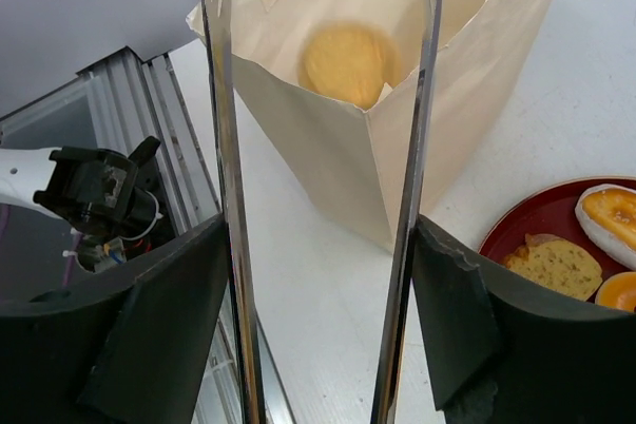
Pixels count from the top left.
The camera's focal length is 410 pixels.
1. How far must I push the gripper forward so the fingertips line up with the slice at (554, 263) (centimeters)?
Roughly 10.6 cm.
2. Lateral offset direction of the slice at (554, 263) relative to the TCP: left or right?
Hmm, right.
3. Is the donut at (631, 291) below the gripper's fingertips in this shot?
Yes.
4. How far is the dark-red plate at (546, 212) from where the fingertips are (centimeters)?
36.9 cm in a straight line.
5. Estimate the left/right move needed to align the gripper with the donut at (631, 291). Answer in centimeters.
Estimate: 27.0 cm right.
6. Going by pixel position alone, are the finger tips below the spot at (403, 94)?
Yes.
